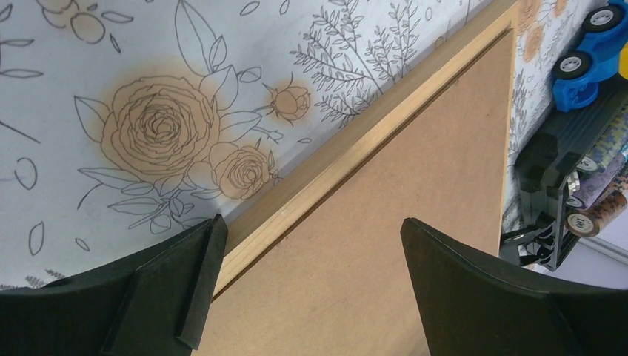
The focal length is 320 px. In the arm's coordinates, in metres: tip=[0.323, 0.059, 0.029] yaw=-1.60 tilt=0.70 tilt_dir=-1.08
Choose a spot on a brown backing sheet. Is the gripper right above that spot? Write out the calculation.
Brown backing sheet: at (321, 300)
Going straight down, the gripper lands at: (293, 206)
Gap right in the image ≈ 0.018 m
Gap up in the image ≈ -0.086 m
Image right, in the arm's axes = (cos(yaw), sin(yaw)) = (cos(-1.60), sin(-1.60)) = (-0.029, -1.000)
Image up, in the arm's axes = (-sin(yaw), cos(yaw)) = (1.000, -0.029)
Move = gap right × image right + gap up × image up = 0.018 × (-0.029, -1.000) + (-0.086) × (1.000, -0.029) = (-0.087, -0.016) m
New position = tip + move = (0.323, 0.059) + (-0.087, -0.016) = (0.236, 0.043) m
Length of the move = √((-0.087)² + (-0.016)²) = 0.088 m
Lined up (within 0.02 m)? 0.088 ≥ 0.02, so no
